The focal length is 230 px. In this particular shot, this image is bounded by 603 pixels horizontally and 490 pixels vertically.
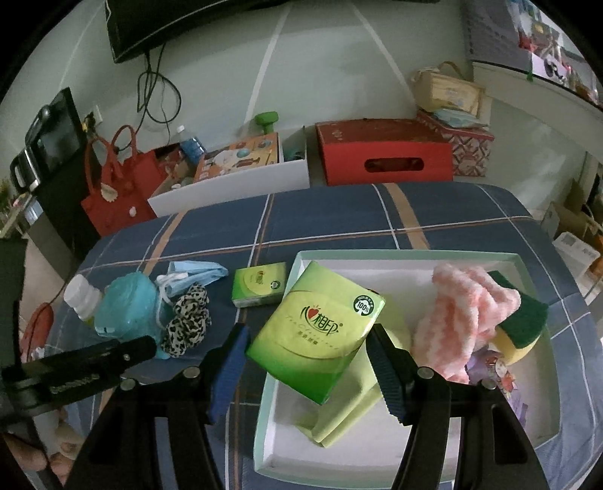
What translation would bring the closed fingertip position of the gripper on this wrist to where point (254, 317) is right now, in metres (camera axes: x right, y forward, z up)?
(-0.057, 0.121, -0.020)

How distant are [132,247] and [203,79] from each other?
54.8 cm

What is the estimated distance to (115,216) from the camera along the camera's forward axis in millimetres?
502

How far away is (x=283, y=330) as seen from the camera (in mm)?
109

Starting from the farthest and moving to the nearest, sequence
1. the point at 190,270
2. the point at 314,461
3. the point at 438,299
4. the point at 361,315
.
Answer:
1. the point at 190,270
2. the point at 438,299
3. the point at 314,461
4. the point at 361,315

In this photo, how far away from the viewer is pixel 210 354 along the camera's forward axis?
0.086 m

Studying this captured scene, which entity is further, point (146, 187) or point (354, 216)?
point (146, 187)

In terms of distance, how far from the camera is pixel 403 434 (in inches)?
5.71

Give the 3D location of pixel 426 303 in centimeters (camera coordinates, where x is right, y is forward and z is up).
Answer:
(13.0, 22.3, -4.0)

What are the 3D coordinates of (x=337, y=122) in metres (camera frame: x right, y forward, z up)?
(0.096, 0.597, 0.432)

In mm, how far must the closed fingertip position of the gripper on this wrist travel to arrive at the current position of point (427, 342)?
104

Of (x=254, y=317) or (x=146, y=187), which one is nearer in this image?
(x=254, y=317)

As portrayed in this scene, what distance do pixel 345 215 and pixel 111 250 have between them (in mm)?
531

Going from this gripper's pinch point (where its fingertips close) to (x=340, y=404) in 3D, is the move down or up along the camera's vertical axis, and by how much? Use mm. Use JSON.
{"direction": "down", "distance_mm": 65}

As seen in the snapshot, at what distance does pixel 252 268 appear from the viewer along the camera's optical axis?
10.69 inches

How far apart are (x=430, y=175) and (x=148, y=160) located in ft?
2.385

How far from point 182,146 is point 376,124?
1.987ft

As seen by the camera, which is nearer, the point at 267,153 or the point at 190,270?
the point at 190,270

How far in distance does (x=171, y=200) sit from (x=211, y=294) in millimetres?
340

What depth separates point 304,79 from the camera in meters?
0.521

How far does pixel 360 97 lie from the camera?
21.96 inches

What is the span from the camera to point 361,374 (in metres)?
0.147

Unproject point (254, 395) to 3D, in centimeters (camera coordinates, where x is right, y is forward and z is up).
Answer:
(-4.8, 19.2, -12.3)

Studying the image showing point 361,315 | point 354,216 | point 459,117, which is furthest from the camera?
point 459,117

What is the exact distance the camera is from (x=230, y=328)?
245mm

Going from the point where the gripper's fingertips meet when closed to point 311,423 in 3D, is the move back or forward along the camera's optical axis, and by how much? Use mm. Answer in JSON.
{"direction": "forward", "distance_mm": 38}

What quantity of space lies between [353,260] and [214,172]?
0.445 metres
